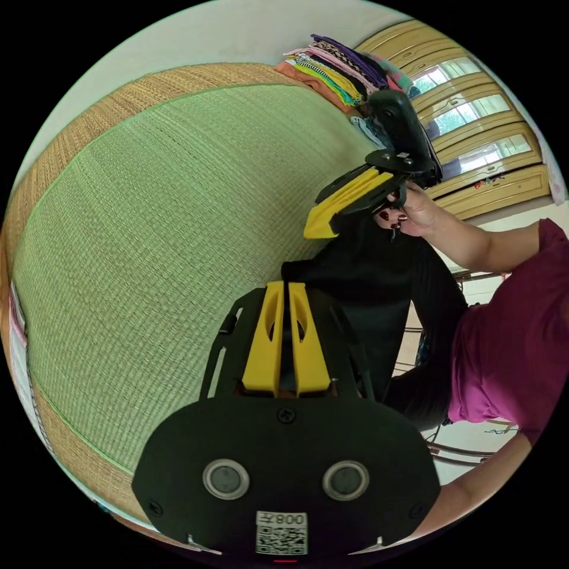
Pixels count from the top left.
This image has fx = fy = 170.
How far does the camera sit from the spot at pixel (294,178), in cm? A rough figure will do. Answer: 39 cm.
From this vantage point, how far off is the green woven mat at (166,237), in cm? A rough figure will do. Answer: 24 cm.
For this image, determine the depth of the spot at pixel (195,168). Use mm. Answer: 271 mm.
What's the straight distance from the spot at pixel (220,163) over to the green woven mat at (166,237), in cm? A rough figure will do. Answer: 21 cm.
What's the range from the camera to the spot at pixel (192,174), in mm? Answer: 270 mm.
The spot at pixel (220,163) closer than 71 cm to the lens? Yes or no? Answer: Yes.
